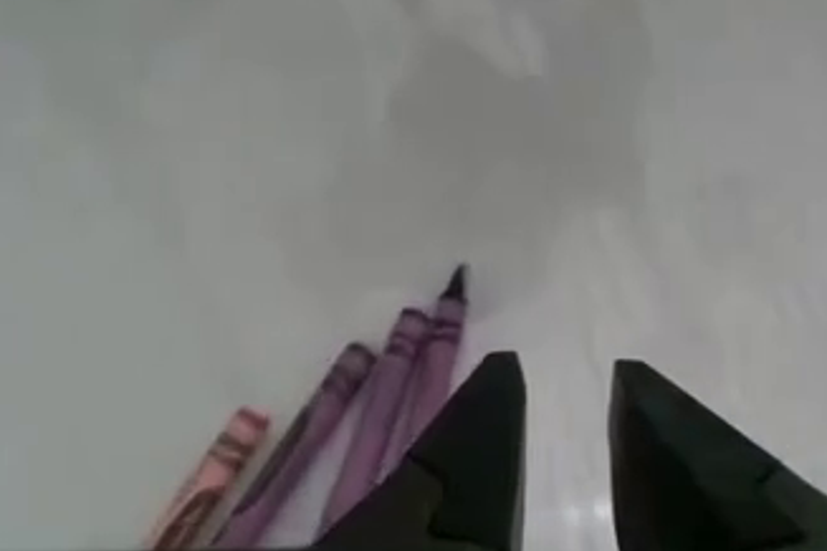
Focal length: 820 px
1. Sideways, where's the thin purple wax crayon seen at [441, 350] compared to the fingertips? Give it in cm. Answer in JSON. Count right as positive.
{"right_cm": -2.3}
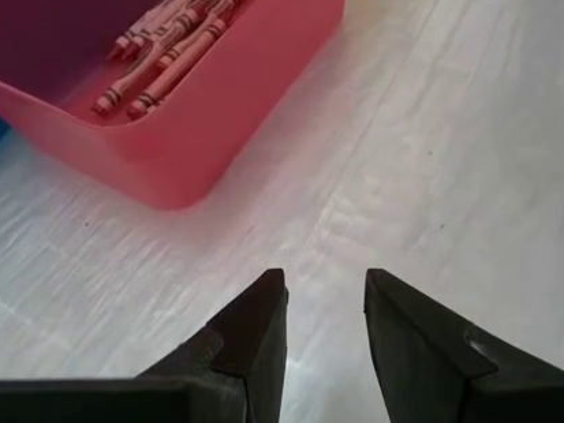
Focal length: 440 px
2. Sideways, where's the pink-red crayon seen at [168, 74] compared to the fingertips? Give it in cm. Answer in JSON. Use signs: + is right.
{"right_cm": -7.4}
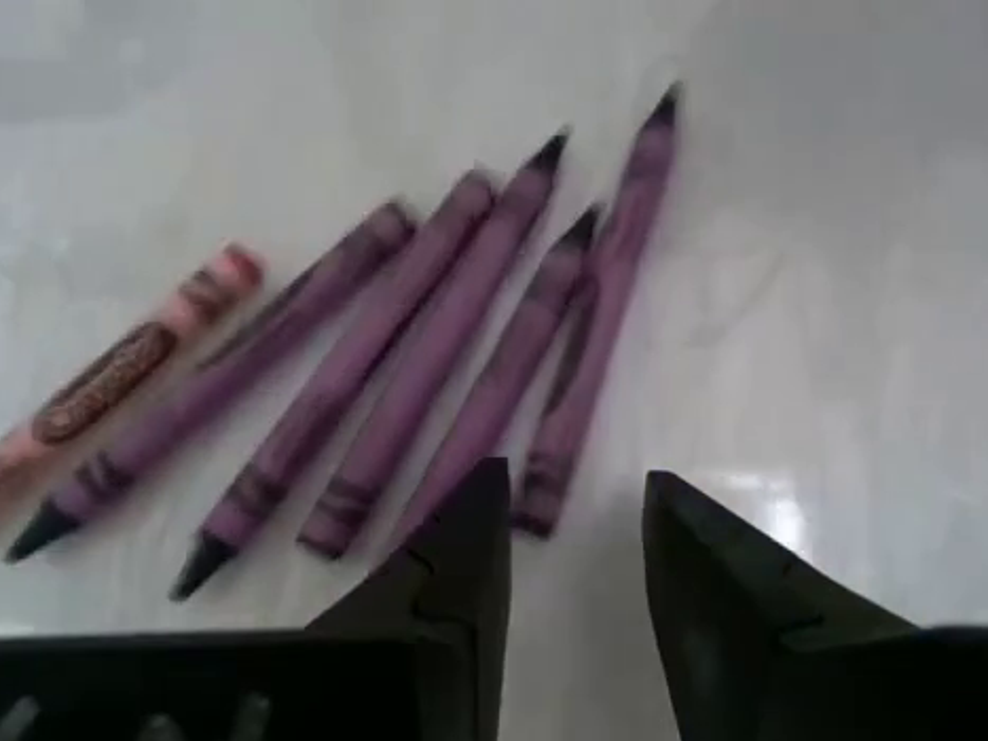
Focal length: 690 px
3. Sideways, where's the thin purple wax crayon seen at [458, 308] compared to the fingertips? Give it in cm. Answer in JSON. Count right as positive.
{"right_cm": -2.1}
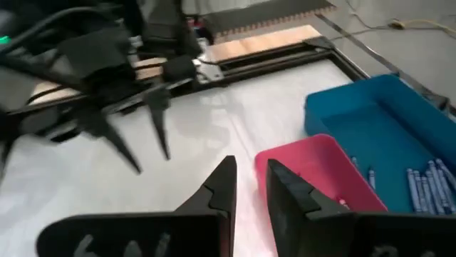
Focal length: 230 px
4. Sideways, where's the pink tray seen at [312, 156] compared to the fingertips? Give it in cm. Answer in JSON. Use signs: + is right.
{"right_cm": 13.4}
